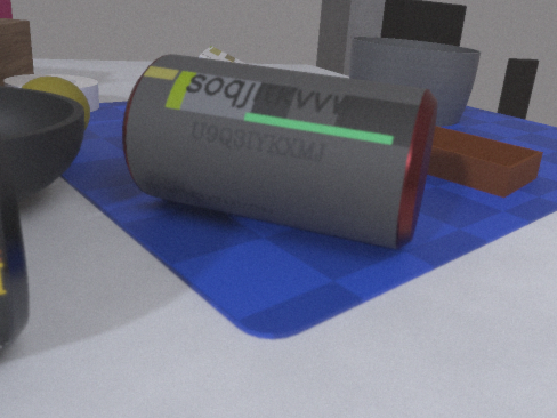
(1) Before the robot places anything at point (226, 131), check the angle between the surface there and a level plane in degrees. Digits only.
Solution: 71
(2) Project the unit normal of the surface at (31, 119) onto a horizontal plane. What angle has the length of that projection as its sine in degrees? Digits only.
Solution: 73
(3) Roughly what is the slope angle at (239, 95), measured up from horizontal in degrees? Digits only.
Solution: 43
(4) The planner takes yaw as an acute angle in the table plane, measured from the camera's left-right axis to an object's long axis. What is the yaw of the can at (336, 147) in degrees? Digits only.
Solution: 21
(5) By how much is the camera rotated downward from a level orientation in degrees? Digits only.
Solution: 23
